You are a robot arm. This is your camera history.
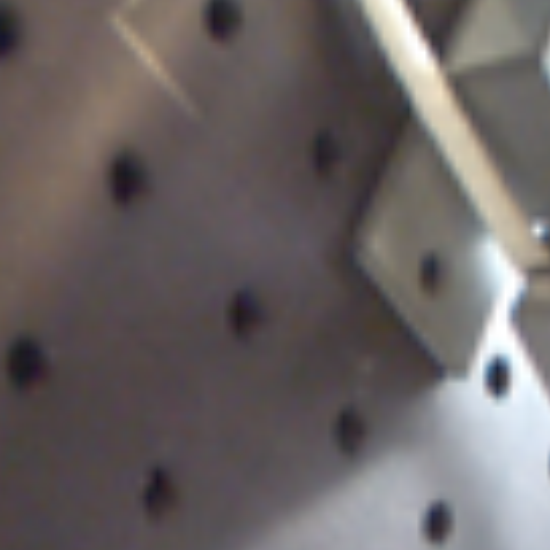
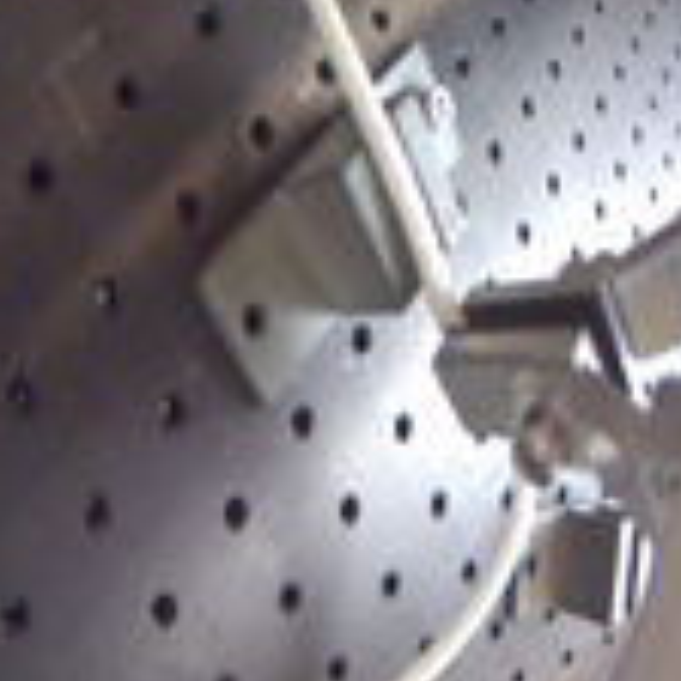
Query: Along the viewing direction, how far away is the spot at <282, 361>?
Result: around 15.2 cm
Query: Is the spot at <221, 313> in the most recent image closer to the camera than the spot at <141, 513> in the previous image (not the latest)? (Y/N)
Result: N
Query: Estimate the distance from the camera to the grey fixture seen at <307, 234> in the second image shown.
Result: around 15.3 cm
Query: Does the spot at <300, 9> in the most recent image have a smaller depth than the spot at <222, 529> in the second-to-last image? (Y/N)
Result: N
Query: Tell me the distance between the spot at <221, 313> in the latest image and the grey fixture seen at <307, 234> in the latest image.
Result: around 2.6 cm
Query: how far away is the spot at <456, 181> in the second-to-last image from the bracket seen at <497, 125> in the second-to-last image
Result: around 1.0 cm
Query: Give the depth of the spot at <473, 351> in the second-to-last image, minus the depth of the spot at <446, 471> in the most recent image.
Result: -4.7 cm
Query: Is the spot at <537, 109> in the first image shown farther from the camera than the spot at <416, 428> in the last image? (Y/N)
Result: N
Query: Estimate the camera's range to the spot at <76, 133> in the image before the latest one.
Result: around 11.6 cm
